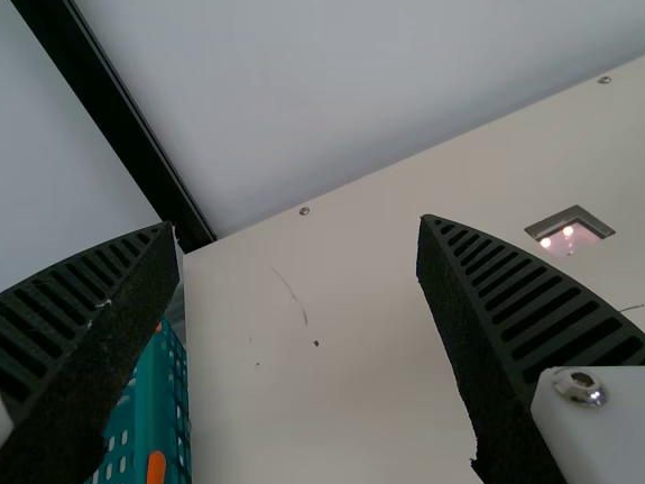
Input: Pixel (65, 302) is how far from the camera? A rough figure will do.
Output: Roughly 9 cm
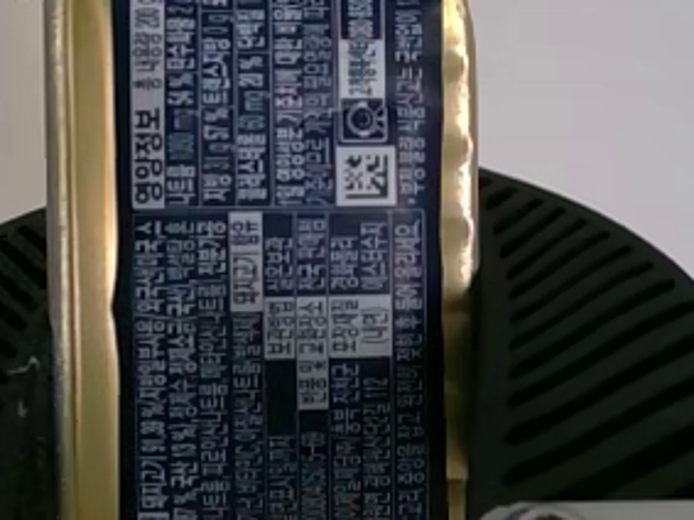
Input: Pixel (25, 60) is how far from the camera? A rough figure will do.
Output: Roughly 57 cm
